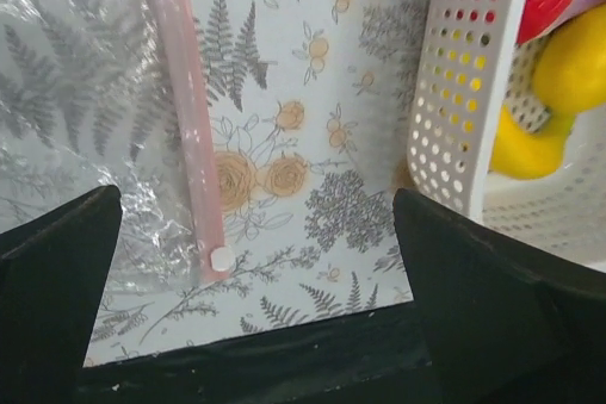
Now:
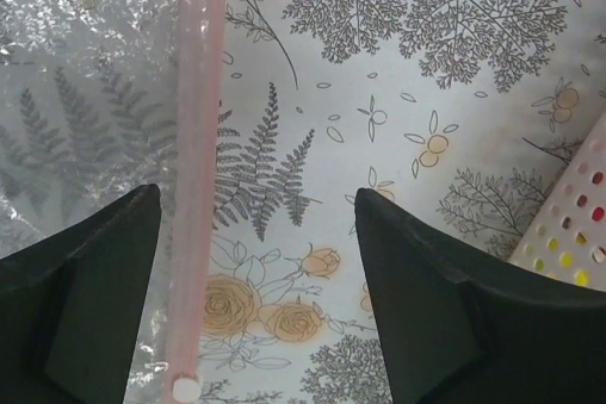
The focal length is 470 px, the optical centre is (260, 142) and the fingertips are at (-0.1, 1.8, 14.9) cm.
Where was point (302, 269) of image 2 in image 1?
[278, 127]
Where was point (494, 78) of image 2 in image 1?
out of view
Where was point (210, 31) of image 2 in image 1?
out of view
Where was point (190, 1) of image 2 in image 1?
out of view
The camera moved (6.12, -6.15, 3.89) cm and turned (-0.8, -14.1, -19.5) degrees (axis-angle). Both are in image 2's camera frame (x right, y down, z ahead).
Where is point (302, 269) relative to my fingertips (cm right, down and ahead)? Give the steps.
Match in image 1: (278, 127)
Lens distortion: small
Without the rotation = (278, 127) rotated by (0.8, 14.1, 19.5) degrees = (400, 147)
Parallax in y = 147 − 269 = -122 px
Pixels from centre = 147 − 142 = 5 px
Depth = (focal length × move down − pixels from centre × move ahead) ÷ parallax = (470 × (-6.15) − 5 × 3.89) ÷ (-122) = (-2890.5 − 19.45) ÷ (-122) = -2909.95 ÷ (-122) = 23.9 cm
Right of the camera = (x − centre x) × depth ÷ focal length = (302 − 260) × 23.9 ÷ 470 = 2.1 cm
Down from the camera = (y − centre y) × depth ÷ focal length = (269 − 142) × 23.9 ÷ 470 = 6.5 cm
From the fingertips = (right, down, depth) − fingertips = (2.1, 6.5, 23.9) − (-0.1, 1.8, 14.9) = (2.2, 4.7, 9.0) cm
Would the fingertips close on that exact spot? no
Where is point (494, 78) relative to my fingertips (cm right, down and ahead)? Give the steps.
Match in image 1: out of view, so can't triangulate
Depth ≈ 20.3 cm
Right of the camera = (x − centre x) × depth ÷ focal length = (494 − 260) × 20.3 ÷ 470 = 10.1 cm
Down from the camera = (y − centre y) × depth ÷ focal length = (78 − 142) × 20.3 ÷ 470 = -2.8 cm
From the fingertips = (right, down, depth) − fingertips = (10.1, -2.8, 20.3) − (-0.1, 1.8, 14.9) = (10.2, -4.6, 5.4) cm
Would the fingertips close on that exact spot? no
